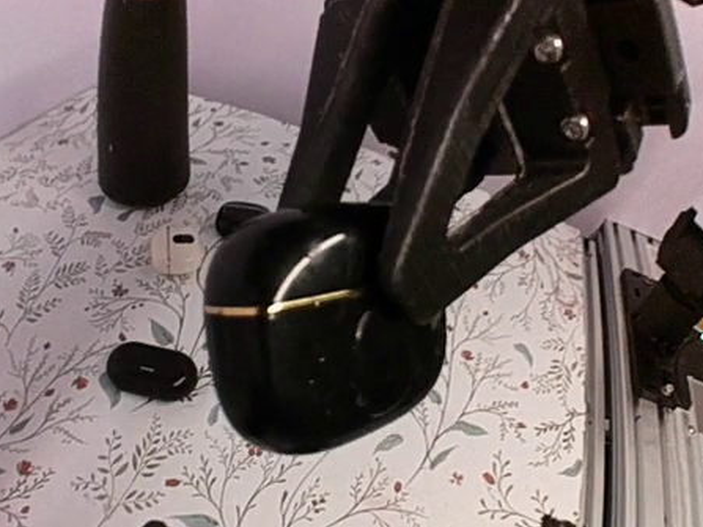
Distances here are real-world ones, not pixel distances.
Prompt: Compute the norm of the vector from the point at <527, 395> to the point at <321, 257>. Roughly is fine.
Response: ~39 cm

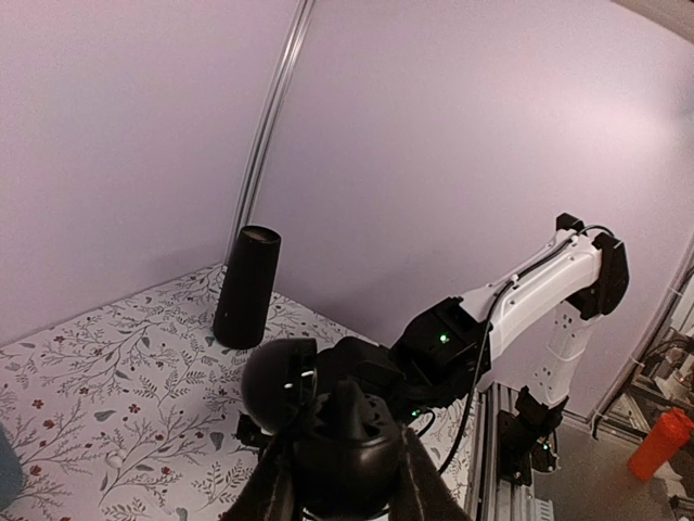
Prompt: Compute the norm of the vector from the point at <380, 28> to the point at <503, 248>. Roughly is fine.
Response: ~55 cm

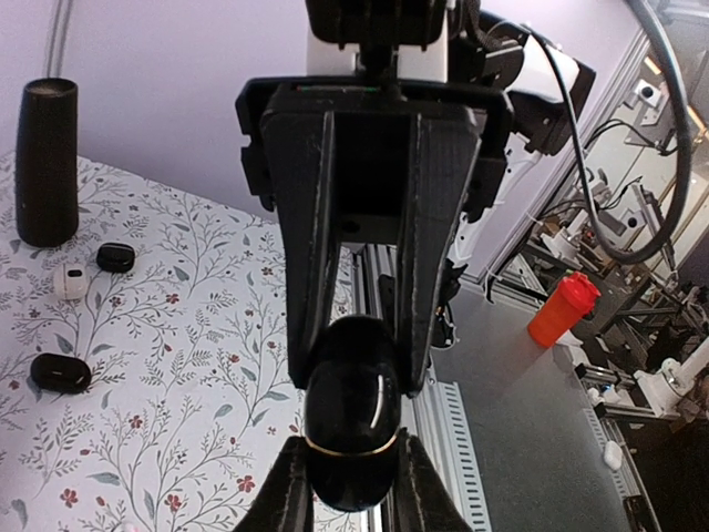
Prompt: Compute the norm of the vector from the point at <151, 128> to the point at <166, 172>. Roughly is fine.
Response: ~9 cm

